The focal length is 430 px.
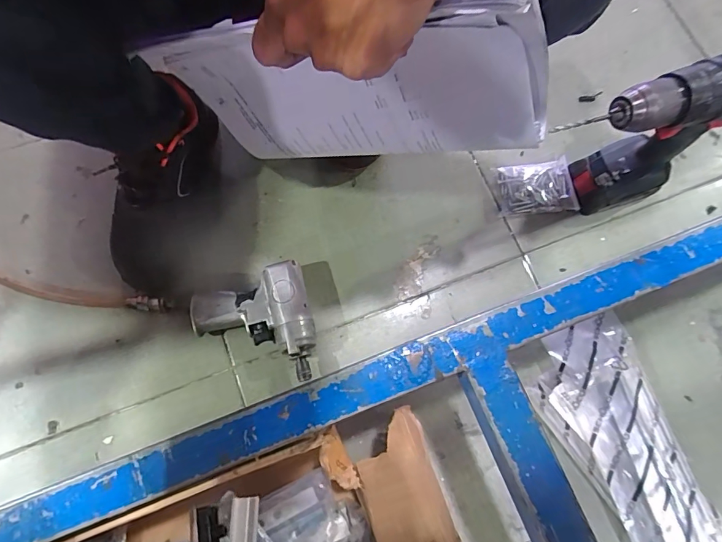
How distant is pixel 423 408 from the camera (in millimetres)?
517

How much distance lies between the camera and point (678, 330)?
0.537 metres

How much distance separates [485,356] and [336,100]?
9.94 inches

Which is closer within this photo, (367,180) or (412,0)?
(412,0)

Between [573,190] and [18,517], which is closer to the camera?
[18,517]

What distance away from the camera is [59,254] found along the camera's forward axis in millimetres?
556

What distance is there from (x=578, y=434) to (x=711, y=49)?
607mm

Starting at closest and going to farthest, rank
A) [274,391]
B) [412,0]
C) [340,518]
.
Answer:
[412,0], [340,518], [274,391]

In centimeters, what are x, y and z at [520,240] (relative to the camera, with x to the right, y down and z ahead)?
(21.3, -4.1, 56.9)

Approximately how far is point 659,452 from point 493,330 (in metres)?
0.286

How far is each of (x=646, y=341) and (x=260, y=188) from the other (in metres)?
0.540

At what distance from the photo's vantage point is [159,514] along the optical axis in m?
0.492

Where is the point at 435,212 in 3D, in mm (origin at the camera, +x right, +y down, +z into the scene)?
(102, -80, 582)

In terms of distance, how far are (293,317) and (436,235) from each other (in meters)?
0.221

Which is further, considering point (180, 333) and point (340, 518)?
point (180, 333)

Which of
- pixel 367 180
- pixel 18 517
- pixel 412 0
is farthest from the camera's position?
pixel 367 180

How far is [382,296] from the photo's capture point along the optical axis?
1.802 feet

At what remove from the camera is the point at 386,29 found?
211mm

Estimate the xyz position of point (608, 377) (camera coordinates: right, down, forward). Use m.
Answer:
(0.284, 0.121, 0.489)

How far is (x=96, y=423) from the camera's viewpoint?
1.672 ft

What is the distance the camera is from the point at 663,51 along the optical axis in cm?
67.2

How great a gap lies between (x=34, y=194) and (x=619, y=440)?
2.609 feet

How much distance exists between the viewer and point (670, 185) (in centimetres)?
56.4
